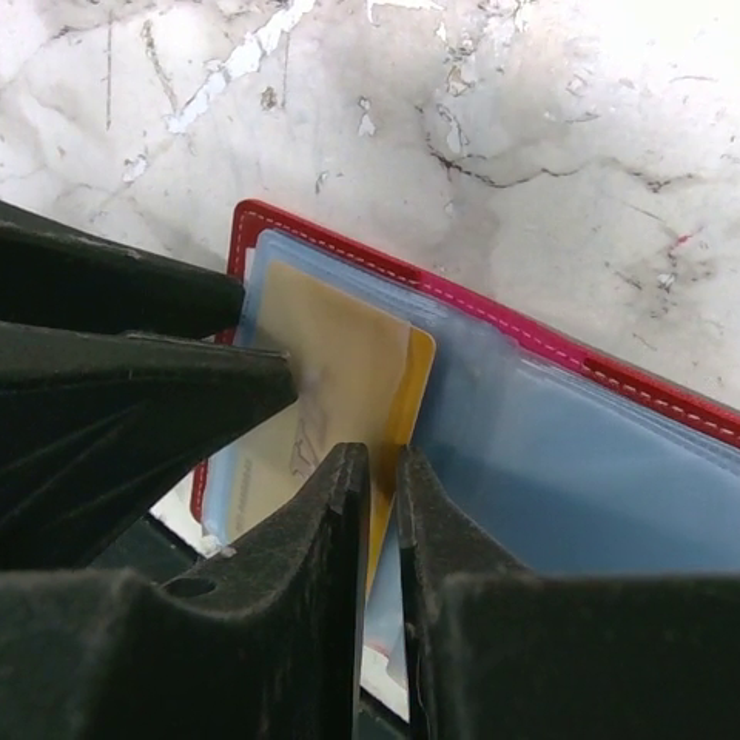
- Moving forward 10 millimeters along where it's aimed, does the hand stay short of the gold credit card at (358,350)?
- Yes.
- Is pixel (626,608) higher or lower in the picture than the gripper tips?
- Lower.
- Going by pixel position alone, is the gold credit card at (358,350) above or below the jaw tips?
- Above.
